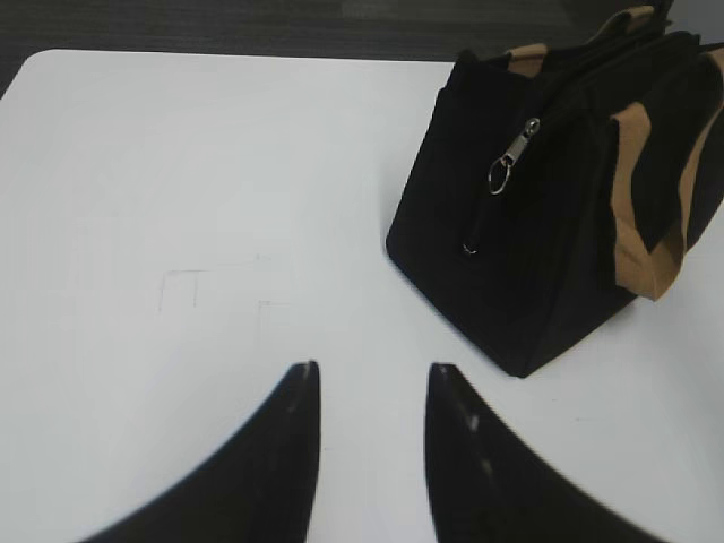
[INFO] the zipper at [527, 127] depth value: 290 millimeters
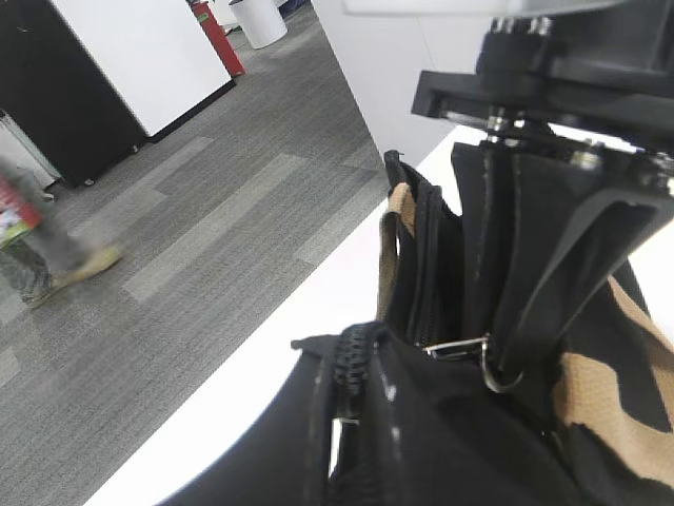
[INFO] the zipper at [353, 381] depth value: 98 millimeters
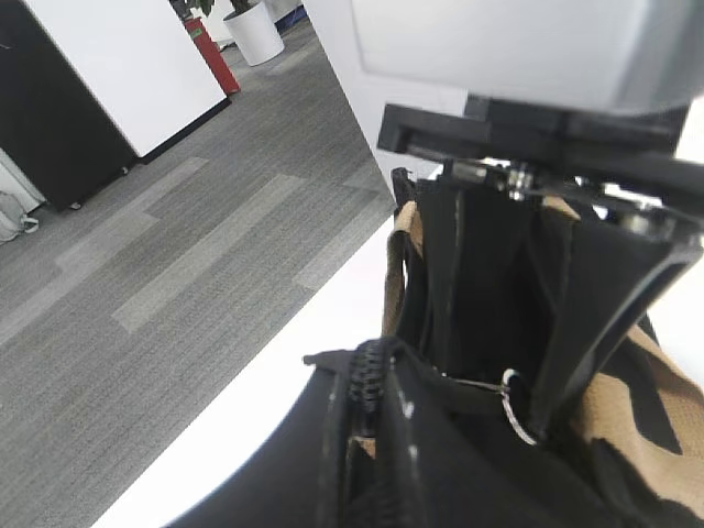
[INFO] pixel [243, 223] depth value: 2163 millimeters
